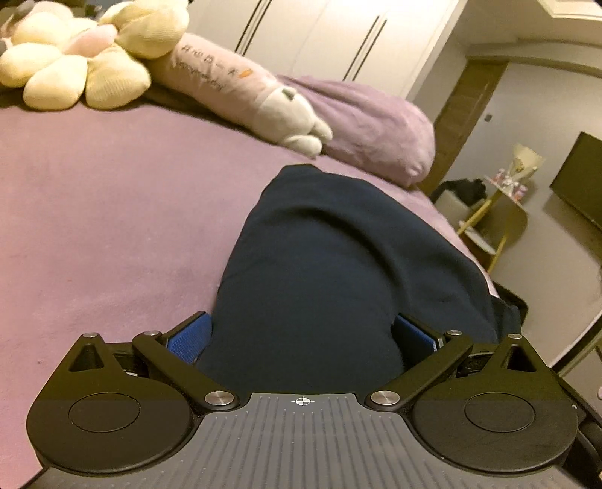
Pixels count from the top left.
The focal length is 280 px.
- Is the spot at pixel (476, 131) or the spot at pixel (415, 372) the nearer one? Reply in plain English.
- For the spot at pixel (476, 131) versus the spot at pixel (415, 372), closer to the camera is the spot at pixel (415, 372).
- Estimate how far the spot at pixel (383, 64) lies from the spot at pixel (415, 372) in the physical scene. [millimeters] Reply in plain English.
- The direct distance between the spot at pixel (415, 372) and the spot at pixel (383, 64) works out to 2161 mm.
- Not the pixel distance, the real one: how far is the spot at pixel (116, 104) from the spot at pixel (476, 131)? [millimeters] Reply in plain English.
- A straight line from the spot at pixel (116, 104) to the spot at pixel (476, 131) would be 3155 mm long.
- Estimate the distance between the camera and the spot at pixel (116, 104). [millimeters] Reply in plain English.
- Along the camera's viewing axis, the spot at pixel (116, 104) is 419 mm out.
